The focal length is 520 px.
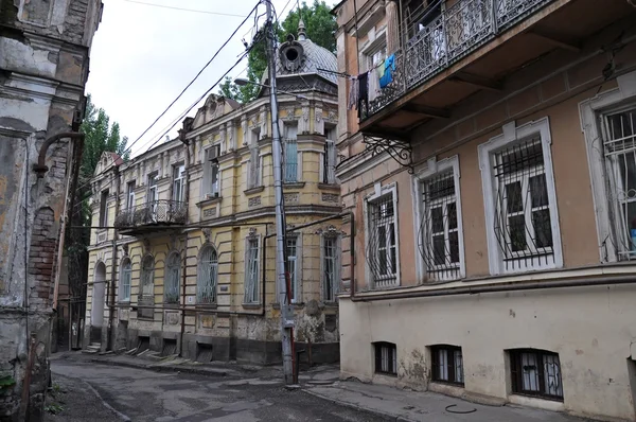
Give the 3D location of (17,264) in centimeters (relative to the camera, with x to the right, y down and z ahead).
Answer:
(-413, 74, 713)

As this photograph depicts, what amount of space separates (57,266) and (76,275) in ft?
78.3

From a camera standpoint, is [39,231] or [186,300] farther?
[186,300]

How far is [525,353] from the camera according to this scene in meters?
7.41

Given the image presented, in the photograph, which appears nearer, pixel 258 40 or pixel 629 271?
pixel 629 271

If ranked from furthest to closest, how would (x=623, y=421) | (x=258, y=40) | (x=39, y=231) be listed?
(x=258, y=40), (x=39, y=231), (x=623, y=421)

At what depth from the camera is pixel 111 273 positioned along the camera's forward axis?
25391 millimetres

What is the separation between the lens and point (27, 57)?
7551mm

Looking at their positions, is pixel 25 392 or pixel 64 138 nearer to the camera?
pixel 25 392

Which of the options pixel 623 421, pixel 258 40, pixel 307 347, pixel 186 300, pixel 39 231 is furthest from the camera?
pixel 186 300

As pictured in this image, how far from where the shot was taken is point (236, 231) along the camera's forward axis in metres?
18.6

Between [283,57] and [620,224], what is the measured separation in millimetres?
15831

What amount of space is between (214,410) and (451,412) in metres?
4.31

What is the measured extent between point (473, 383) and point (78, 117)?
7.93 meters

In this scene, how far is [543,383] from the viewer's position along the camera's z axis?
7.13m

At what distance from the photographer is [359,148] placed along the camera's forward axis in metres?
12.1

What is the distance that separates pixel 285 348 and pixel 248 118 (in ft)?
32.6

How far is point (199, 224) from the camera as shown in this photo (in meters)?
20.0

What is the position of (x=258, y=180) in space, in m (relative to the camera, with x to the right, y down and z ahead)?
(-2.12, -1.07, 18.36)

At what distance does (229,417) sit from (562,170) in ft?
21.1

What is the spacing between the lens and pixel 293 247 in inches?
681

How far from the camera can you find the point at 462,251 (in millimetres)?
8578

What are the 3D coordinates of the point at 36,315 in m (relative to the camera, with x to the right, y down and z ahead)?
(-3.87, 1.44, 7.14)
